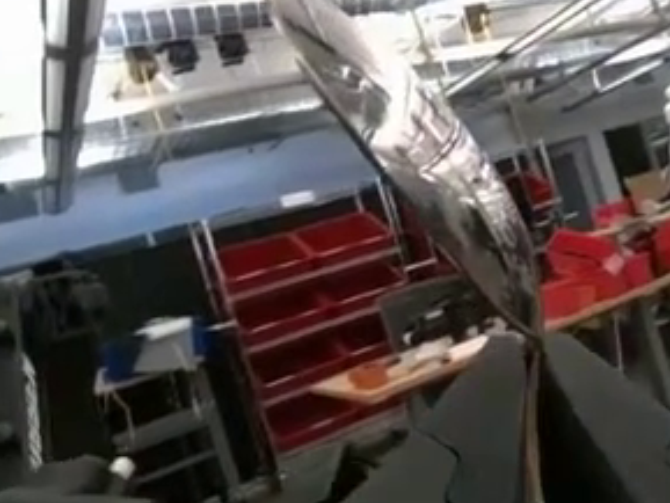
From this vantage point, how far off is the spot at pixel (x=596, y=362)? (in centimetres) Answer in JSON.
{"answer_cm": 9.0}
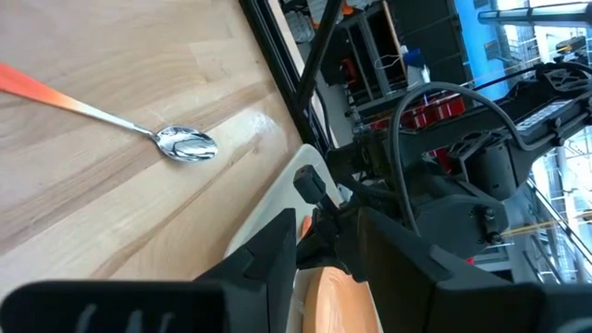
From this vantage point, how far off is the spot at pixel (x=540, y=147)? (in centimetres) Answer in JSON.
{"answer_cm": 31.6}
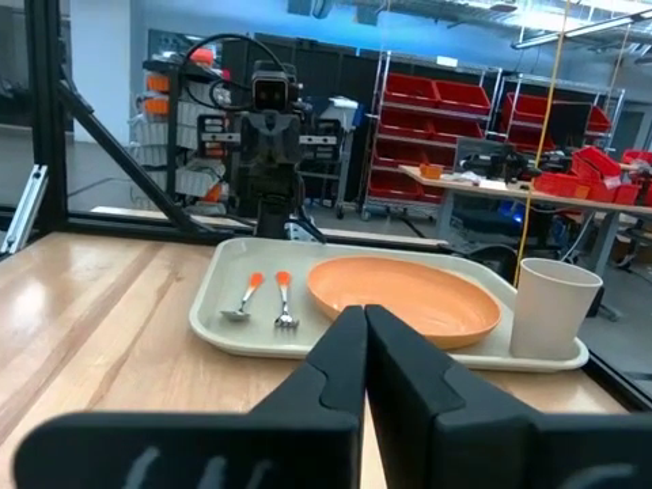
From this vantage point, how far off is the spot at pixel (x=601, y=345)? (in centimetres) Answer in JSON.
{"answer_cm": 238.6}
